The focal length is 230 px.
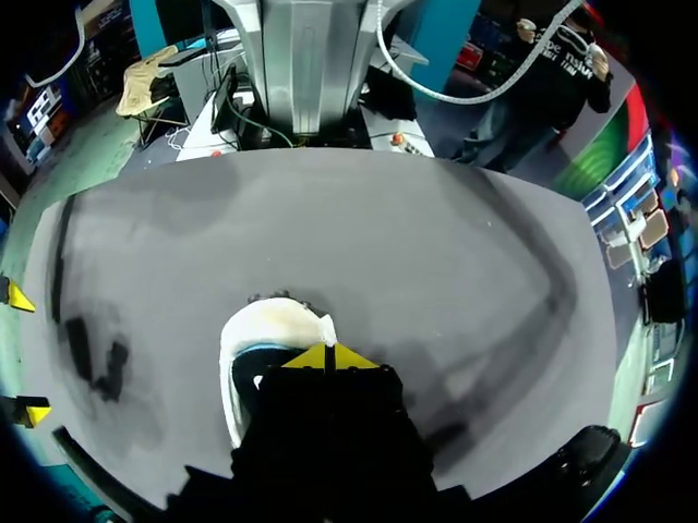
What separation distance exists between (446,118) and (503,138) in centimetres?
108.8

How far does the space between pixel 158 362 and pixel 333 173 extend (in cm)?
31.5

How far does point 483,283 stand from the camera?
25.7 centimetres

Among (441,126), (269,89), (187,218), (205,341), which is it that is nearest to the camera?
(205,341)

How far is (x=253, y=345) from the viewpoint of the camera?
0.350ft

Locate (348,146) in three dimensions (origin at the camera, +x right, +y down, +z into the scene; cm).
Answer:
(2.4, -34.7, 64.1)

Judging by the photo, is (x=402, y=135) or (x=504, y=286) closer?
(x=504, y=286)

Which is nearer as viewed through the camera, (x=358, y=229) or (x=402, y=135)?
(x=358, y=229)

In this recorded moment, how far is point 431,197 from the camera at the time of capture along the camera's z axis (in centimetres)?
29.6

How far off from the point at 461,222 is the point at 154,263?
0.41m

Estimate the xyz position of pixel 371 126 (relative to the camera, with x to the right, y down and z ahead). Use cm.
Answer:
(10.3, -44.8, 67.5)

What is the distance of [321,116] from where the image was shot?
0.55m

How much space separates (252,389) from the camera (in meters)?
0.11

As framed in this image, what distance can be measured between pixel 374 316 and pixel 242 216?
0.18m

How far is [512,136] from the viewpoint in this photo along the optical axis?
2.617 ft

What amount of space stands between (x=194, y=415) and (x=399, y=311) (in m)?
0.25

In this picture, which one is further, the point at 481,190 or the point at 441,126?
the point at 441,126

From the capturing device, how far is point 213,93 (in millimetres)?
692

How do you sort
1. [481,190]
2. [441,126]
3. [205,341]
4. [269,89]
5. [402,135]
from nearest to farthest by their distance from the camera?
[205,341], [481,190], [269,89], [402,135], [441,126]

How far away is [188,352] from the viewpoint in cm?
18.6

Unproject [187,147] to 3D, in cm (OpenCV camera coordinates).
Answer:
(-49.1, -36.3, 55.3)

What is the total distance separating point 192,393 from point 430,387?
247mm

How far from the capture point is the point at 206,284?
215mm
